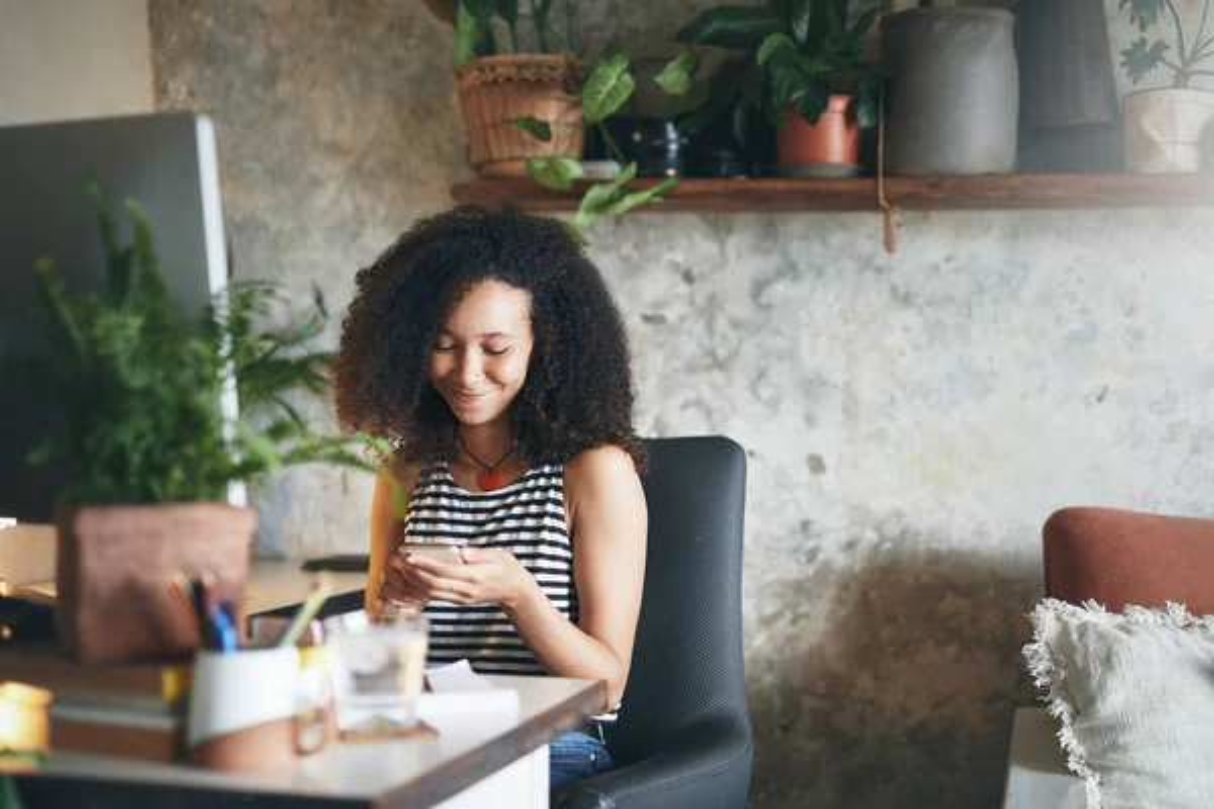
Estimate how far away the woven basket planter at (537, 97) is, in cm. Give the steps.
Opposite edges: (460, 114), (582, 114)
Physical size ≈ 22.7 cm
Size in pixels = 582 - 460 = 122 px
Focal length ≈ 1440 px
Distance from the camera = focal length * physical size / size in pixels = 1440 * 22.7 / 122 = 267.9 cm
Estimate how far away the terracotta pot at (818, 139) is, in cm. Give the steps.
Opposite edges: (775, 134), (860, 134)
Physical size ≈ 15.0 cm
Size in pixels = 860 - 775 = 85 px
Distance from the camera = focal length * physical size / size in pixels = 1440 * 15.0 / 85 = 254.1 cm
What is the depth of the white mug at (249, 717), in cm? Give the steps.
Opposite edges: (242, 649), (243, 773)
Physical size ≈ 9.3 cm
Size in pixels = sqrt((243 - 242)^2 + (773 - 649)^2) = 124 px
Distance from the camera = focal length * physical size / size in pixels = 1440 * 9.3 / 124 = 108.0 cm
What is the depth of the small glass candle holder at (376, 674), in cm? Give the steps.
Opposite edges: (363, 612), (363, 737)
Physical size ≈ 10.6 cm
Size in pixels = 737 - 612 = 125 px
Distance from the camera = focal length * physical size / size in pixels = 1440 * 10.6 / 125 = 122.1 cm
